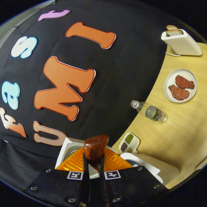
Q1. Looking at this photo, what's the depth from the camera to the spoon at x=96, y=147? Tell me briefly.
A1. Roughly 0.09 m.

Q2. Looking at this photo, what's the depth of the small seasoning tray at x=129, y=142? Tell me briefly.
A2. Roughly 0.54 m.

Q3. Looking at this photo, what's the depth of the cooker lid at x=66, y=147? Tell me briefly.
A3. Roughly 0.23 m.

